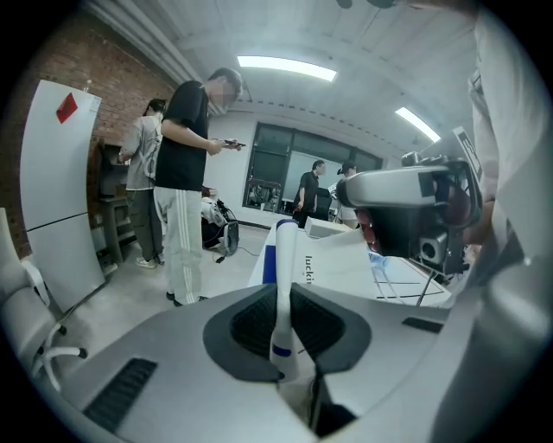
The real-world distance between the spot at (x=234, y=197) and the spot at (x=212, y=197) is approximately 49 cm.
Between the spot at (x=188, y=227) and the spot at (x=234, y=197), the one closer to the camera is the spot at (x=188, y=227).
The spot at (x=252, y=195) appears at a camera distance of 315 cm.
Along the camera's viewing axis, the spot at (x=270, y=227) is 315 cm out.
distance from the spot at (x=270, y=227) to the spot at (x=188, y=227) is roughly 250 cm
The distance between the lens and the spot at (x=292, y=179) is 310 cm.
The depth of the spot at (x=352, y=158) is 303 cm.
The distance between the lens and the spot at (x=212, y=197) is 269 cm.
